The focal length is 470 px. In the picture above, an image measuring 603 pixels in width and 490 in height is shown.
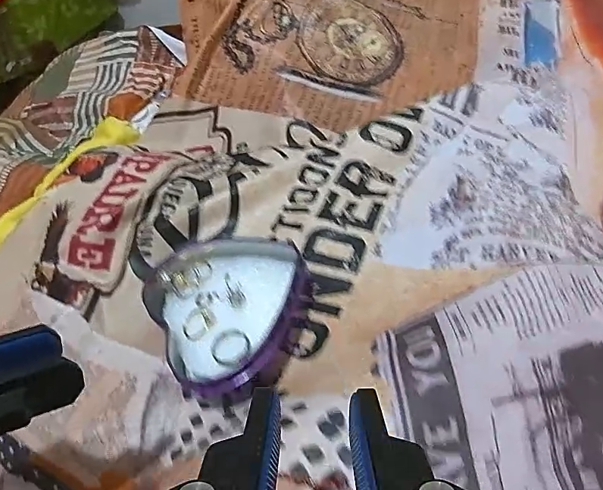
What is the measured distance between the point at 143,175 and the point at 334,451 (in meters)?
0.279

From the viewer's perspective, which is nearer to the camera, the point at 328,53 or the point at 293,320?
the point at 293,320

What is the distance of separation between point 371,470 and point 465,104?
1.142ft

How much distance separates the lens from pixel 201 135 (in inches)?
20.43

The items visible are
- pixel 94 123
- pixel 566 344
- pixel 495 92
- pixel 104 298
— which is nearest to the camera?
pixel 566 344

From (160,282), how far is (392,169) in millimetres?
186

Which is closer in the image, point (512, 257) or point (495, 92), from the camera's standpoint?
point (512, 257)

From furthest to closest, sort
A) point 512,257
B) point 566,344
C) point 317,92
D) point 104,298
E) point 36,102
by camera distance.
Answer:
1. point 36,102
2. point 317,92
3. point 104,298
4. point 512,257
5. point 566,344

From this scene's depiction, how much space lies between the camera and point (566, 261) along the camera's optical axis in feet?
0.788

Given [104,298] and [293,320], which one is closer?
[293,320]

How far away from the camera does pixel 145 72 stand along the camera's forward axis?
0.909 meters

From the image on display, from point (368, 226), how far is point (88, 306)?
205mm

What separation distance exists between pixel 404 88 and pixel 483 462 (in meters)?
0.432

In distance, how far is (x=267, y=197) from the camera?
33.9cm

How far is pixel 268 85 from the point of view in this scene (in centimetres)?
50.1

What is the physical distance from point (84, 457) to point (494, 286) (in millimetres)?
250

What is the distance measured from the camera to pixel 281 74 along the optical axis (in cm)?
49.9

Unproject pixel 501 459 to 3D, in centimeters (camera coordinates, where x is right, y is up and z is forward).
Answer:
(8.7, -9.1, 17.3)

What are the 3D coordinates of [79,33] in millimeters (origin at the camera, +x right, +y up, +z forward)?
(-771, 756, 1388)

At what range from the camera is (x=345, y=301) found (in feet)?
0.917

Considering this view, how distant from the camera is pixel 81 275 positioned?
0.328m

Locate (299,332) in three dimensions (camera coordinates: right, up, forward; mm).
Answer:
(-1, -51, 269)

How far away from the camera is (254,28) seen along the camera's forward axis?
0.513 metres
